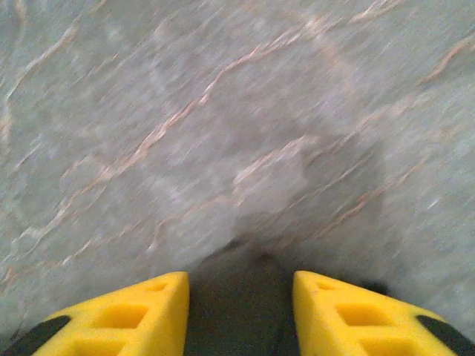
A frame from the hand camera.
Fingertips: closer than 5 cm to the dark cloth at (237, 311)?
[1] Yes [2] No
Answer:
1
